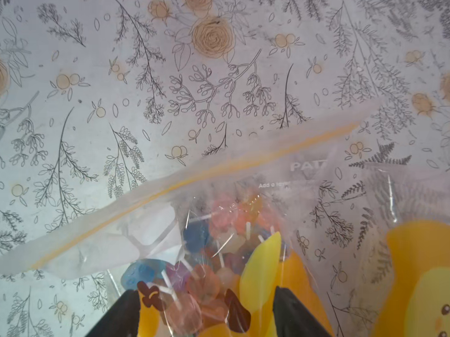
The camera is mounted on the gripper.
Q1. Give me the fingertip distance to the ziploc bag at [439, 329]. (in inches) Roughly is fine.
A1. 7 in

